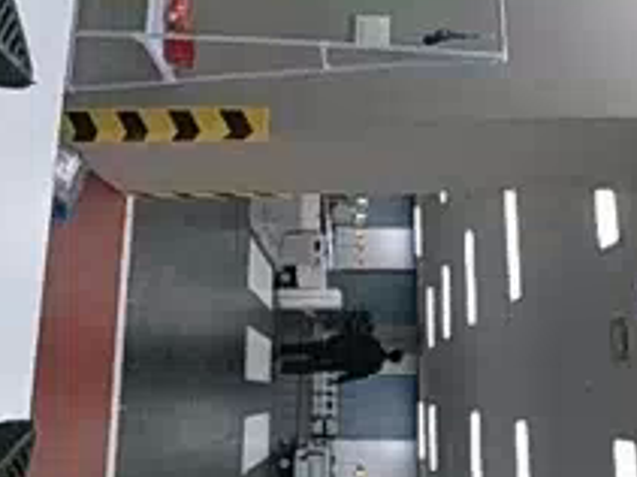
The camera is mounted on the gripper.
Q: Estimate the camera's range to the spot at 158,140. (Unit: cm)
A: The camera is 235.3 centimeters from the spot at 158,140.
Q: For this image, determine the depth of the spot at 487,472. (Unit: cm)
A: That's 771.0 centimeters.
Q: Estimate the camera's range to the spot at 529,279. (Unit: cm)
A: It's 606.9 centimeters away.
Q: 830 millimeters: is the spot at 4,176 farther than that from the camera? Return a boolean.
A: False
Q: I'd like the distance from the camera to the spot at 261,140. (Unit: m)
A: Approximately 2.365 meters.
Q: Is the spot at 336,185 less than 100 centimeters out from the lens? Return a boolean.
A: False
